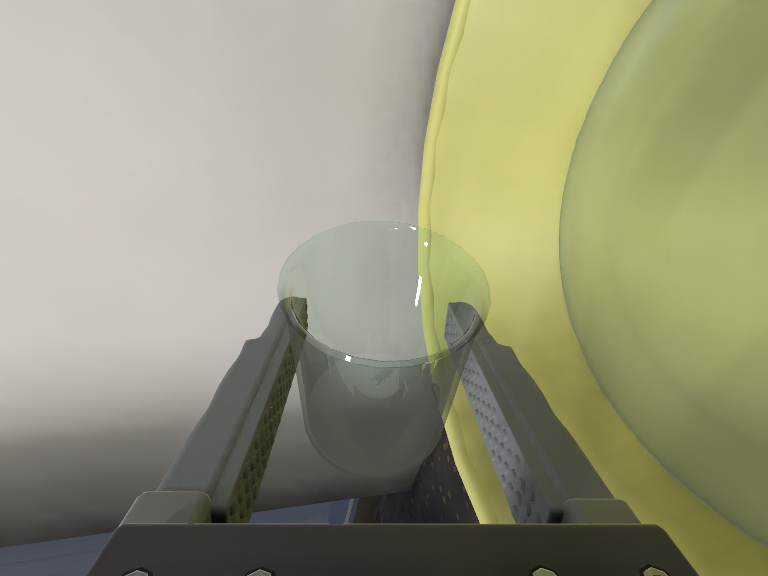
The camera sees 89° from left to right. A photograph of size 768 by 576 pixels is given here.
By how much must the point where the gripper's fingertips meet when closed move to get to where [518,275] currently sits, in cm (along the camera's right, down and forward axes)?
(10.0, -2.2, 11.4)

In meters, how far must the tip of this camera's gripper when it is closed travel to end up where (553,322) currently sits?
0.161

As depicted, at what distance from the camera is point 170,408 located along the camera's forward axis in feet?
1.392

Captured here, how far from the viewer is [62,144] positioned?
9.74 inches

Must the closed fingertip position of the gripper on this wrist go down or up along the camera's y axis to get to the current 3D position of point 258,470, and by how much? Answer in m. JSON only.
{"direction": "down", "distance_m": 0.030}

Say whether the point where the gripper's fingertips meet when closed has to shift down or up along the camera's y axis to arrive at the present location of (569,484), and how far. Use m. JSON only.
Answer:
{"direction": "down", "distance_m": 0.026}

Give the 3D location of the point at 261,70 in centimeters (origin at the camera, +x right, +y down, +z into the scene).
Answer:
(-7.6, -13.6, 24.4)

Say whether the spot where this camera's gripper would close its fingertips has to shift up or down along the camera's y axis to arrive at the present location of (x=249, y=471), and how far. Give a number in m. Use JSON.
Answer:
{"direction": "down", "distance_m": 0.026}

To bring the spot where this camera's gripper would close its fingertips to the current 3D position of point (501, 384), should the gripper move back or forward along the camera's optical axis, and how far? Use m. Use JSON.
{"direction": "back", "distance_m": 0.058}

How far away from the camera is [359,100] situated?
0.266m

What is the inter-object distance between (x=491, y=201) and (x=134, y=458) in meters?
0.497

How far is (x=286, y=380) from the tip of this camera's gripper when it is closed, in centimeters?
5.5

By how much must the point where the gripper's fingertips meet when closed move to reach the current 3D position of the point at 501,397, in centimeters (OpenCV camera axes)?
(3.4, 1.7, -6.3)

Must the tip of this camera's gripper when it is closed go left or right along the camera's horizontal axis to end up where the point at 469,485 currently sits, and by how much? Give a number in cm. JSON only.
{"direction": "right", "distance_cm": 4.9}

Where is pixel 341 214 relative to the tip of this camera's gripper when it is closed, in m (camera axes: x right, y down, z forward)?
(-0.032, -0.072, 0.150)

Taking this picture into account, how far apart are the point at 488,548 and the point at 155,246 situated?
1.054 ft

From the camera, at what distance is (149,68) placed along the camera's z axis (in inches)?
9.13

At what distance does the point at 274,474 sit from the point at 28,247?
415 mm

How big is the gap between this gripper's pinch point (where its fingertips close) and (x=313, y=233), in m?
0.176

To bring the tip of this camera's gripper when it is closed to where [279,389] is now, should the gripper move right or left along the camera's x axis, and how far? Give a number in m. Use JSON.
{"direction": "left", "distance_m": 0.026}
